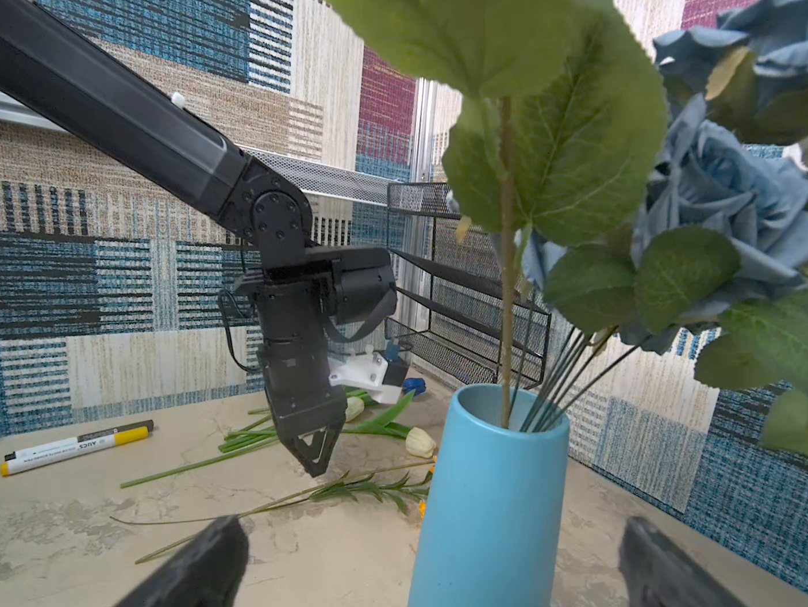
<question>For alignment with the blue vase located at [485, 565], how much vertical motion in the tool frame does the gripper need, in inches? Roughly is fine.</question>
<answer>5 inches down</answer>
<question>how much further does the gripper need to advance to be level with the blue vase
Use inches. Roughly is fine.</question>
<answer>Around 3 inches</answer>
